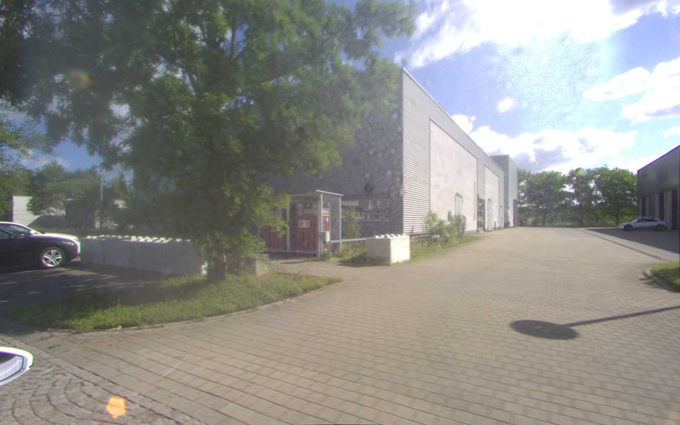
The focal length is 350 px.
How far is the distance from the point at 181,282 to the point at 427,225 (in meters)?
12.6

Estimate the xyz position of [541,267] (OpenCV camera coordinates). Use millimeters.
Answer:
(5959, 1378, 10314)

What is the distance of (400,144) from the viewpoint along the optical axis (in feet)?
58.0

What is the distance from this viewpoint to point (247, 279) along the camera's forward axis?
722 centimetres

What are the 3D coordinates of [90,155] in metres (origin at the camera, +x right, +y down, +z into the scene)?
(-5.21, -1.28, 7.24)

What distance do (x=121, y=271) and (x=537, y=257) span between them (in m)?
13.9

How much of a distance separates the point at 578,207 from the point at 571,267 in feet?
258

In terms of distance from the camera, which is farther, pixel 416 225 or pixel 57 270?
pixel 416 225

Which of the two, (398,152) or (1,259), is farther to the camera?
(398,152)

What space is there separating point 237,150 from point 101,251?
9.18 meters

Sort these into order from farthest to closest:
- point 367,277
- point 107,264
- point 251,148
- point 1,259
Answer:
1. point 107,264
2. point 1,259
3. point 367,277
4. point 251,148

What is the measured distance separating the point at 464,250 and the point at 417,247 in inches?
94.3

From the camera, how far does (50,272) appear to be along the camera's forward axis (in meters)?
9.90

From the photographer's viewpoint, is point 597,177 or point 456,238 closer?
point 456,238

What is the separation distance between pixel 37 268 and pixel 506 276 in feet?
44.7

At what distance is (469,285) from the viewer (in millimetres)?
7604

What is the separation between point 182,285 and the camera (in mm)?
6950

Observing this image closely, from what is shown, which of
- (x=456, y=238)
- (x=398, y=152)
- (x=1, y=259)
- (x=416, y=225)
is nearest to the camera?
(x=1, y=259)

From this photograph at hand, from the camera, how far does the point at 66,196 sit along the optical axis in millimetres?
21478

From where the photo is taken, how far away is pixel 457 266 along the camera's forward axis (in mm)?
10178

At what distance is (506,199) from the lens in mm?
59722

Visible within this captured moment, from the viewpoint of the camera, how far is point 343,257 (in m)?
12.2

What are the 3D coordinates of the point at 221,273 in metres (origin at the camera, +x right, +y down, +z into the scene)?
(-2.39, 1.05, 6.99)
